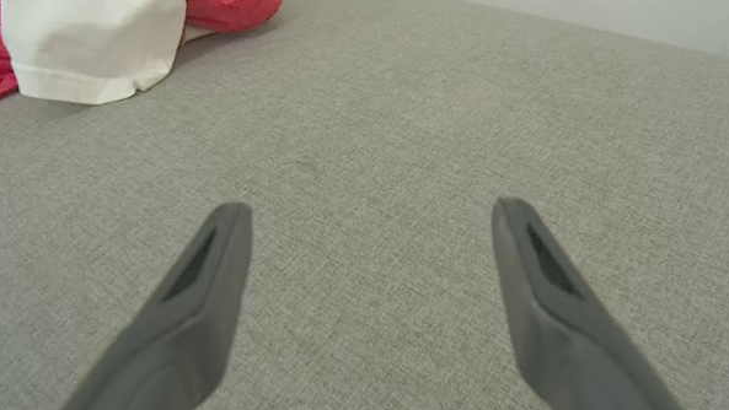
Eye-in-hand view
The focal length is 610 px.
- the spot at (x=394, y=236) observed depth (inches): 9.4
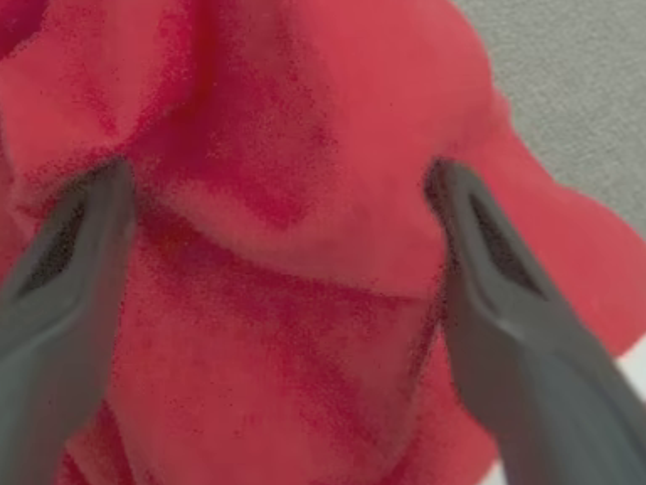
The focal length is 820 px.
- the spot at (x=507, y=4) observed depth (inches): 14.0
